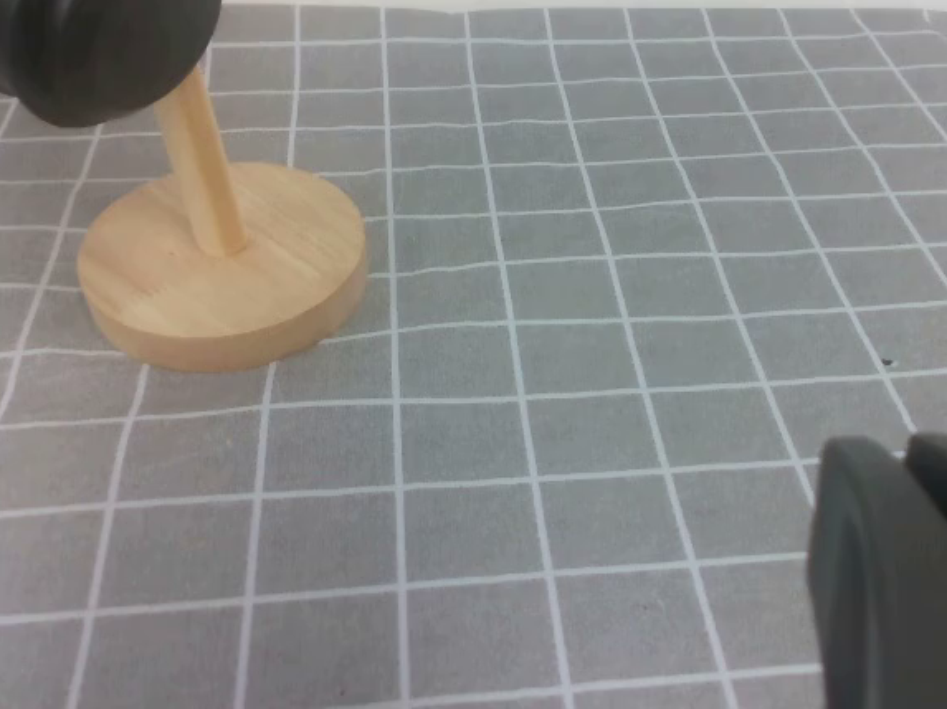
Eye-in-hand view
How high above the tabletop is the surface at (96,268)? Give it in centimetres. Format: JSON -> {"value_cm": 1.8}
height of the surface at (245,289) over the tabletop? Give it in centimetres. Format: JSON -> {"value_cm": 1.9}
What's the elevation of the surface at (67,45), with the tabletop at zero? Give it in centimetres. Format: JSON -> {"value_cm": 16.5}
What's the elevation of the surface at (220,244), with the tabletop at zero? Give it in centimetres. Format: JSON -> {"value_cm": 2.5}
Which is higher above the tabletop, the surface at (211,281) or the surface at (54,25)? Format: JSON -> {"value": "surface at (54,25)"}
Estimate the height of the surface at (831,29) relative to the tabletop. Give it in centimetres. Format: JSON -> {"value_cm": 0.0}
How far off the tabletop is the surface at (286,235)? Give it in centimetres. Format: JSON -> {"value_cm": 1.9}
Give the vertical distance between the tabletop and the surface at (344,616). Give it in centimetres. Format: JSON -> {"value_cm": 0.0}
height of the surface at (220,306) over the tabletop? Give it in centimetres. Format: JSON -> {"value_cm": 1.8}
